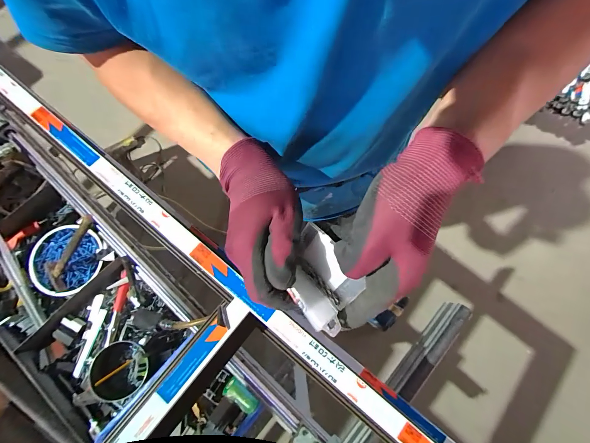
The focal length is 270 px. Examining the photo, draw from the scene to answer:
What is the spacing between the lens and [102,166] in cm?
45.0

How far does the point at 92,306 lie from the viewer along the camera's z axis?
0.832m

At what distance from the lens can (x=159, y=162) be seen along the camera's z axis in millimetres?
1508

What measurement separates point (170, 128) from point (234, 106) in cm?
7.8

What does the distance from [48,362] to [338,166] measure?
1002 mm

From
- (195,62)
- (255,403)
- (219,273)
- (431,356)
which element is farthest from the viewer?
(255,403)

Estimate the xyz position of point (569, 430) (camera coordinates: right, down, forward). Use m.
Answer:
(1.499, 1.136, 1.487)

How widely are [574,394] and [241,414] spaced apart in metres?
2.034

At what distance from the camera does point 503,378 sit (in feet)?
4.125

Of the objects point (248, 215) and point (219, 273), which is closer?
point (248, 215)

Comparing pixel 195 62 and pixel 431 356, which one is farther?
pixel 431 356

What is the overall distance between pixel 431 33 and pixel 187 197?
4.981 ft

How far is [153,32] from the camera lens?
0.205m

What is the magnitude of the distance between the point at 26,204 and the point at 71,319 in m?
0.428

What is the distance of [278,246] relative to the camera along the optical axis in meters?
0.236

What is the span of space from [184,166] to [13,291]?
0.921m

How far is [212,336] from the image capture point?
0.385 meters

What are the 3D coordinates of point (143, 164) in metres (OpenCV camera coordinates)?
(-0.816, -0.305, 1.471)

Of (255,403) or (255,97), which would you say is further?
(255,403)

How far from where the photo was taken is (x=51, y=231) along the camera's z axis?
0.859 meters

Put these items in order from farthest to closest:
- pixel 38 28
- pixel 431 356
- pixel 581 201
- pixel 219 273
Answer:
pixel 581 201
pixel 431 356
pixel 219 273
pixel 38 28

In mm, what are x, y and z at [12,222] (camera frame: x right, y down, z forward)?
(-908, 2, 876)

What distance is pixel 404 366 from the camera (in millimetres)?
544
